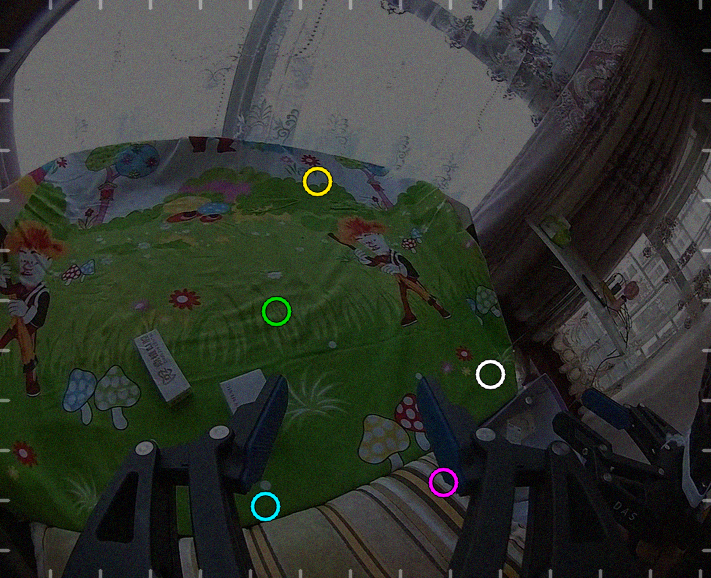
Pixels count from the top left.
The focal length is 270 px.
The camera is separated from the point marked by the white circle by 39cm.
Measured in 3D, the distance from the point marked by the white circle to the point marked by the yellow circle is 51cm.
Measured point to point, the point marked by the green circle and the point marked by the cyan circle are 22cm apart.
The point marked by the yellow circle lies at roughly 55cm from the camera.
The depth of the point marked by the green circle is 33cm.
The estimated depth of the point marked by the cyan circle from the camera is 19cm.
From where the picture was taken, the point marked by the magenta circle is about 22cm away.
